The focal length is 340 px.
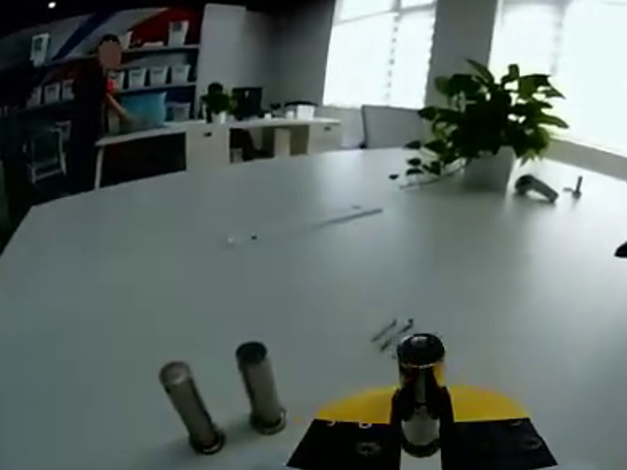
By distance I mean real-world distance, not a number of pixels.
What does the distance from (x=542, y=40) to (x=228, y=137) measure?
8.771 ft

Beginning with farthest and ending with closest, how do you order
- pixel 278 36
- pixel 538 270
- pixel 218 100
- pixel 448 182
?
1. pixel 278 36
2. pixel 218 100
3. pixel 448 182
4. pixel 538 270

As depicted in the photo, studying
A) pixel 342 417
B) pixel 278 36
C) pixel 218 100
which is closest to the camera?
pixel 342 417

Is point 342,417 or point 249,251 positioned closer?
point 342,417

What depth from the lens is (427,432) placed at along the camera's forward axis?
0.10 meters

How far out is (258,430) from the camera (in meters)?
0.20

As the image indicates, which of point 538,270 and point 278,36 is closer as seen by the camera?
point 538,270

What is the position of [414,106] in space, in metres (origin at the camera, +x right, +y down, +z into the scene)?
(0.948, -1.287, 3.106)

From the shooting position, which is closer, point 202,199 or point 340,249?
point 340,249

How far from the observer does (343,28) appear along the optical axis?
149.35 inches

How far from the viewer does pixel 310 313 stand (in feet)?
1.08

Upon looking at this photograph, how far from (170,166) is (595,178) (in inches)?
129.89

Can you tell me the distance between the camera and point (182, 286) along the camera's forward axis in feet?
1.24

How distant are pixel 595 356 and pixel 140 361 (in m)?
0.42

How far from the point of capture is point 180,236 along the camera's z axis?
511mm

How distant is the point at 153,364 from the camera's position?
25.7 cm

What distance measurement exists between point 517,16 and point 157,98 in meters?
3.22

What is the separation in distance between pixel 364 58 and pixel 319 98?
96.0cm

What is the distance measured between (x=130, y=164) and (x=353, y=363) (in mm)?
3799

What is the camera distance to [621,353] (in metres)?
0.21

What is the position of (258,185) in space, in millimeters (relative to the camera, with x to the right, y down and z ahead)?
(-132, -115, 794)

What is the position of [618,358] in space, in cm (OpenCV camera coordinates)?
(28.0, 12.4, 21.0)

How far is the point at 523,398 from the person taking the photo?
20.2 cm
